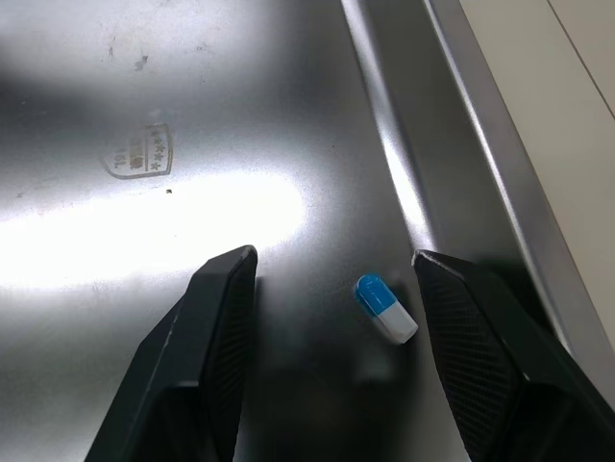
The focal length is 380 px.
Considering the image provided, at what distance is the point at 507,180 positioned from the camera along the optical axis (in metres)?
0.095

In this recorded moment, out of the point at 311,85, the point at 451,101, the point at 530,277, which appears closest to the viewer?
the point at 530,277

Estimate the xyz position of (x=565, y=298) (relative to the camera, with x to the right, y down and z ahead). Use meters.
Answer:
(0.058, 0.015, 0.083)

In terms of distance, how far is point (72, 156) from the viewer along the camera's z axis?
118mm

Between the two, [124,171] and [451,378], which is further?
[124,171]

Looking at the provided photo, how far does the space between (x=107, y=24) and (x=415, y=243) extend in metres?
0.137

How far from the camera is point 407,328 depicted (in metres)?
0.101

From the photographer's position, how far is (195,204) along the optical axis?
0.374 feet

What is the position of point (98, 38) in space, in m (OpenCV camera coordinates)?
(-0.077, -0.071, 0.135)

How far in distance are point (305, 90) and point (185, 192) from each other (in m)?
0.054

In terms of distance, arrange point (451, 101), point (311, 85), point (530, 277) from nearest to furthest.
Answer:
point (530, 277) < point (451, 101) < point (311, 85)

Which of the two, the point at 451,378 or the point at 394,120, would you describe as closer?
the point at 451,378

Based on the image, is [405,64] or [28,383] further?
[405,64]

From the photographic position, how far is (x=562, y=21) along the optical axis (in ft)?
0.499

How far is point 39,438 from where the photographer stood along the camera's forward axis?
0.300ft

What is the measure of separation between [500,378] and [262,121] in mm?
100

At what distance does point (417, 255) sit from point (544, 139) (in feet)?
0.229

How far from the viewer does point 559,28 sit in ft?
0.494

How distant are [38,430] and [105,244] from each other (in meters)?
0.049

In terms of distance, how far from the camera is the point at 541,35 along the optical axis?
149 millimetres

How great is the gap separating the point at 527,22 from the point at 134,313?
0.182m

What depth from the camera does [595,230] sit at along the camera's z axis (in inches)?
4.65

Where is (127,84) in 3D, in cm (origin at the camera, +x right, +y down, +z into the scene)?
(-6.3, -5.2, 12.9)
